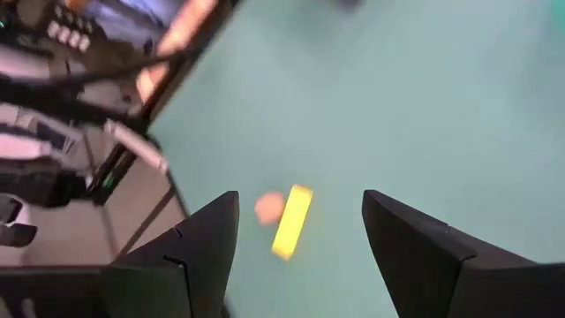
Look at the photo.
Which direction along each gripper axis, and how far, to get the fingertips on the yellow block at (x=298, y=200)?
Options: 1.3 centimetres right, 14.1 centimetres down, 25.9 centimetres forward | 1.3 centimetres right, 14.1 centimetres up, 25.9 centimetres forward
1.3 centimetres right, 14.1 centimetres down, 25.9 centimetres forward
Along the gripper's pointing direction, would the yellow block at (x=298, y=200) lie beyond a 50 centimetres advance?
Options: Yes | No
No
